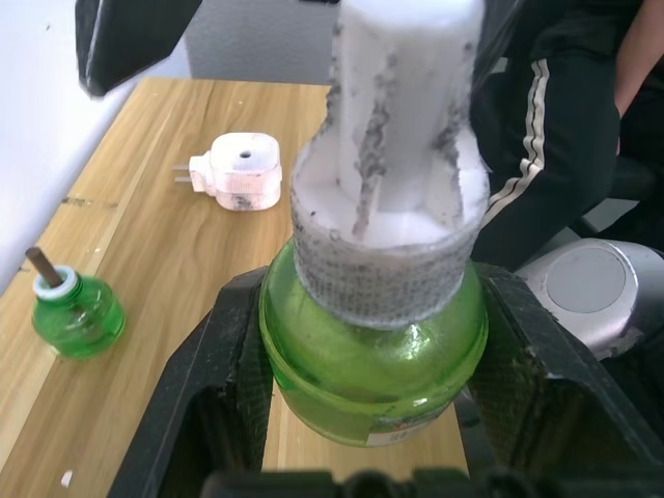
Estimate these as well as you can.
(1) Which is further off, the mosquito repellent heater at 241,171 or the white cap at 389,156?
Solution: mosquito repellent heater
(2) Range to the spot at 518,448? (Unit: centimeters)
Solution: 6.4
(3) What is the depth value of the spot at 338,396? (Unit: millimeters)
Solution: 63
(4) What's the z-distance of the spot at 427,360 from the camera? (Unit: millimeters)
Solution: 63
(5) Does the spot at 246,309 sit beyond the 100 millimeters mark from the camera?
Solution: No
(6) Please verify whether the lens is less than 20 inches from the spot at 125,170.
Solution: Yes
